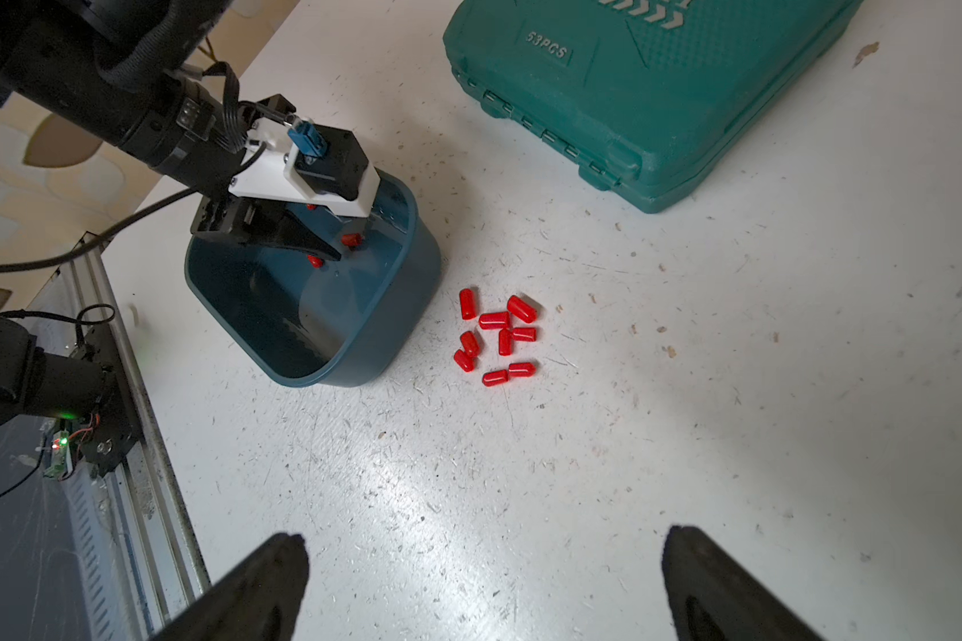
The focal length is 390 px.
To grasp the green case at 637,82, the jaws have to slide right.
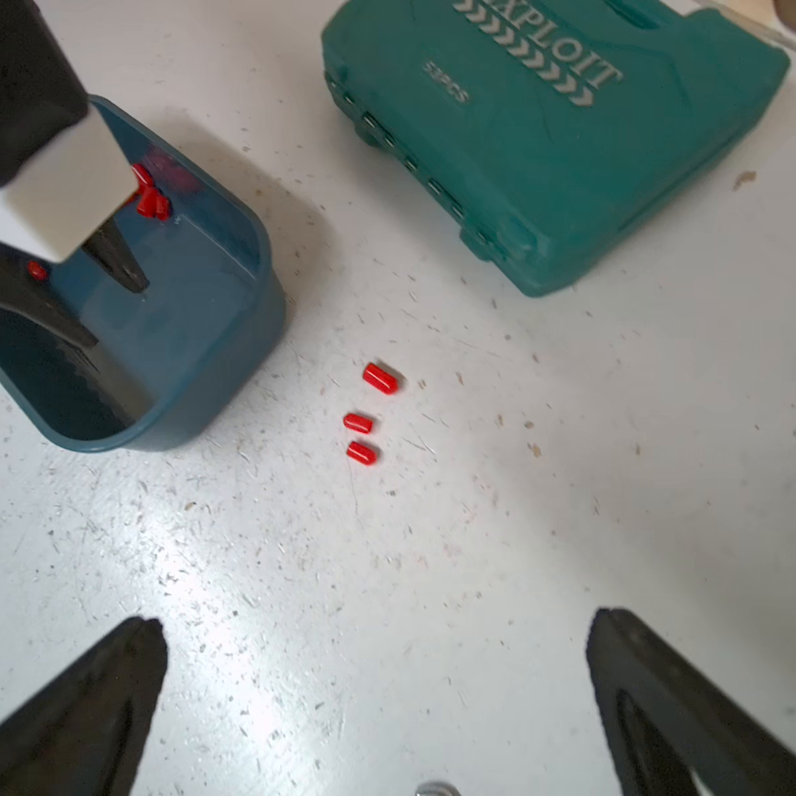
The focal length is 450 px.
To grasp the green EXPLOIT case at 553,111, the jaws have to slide right.
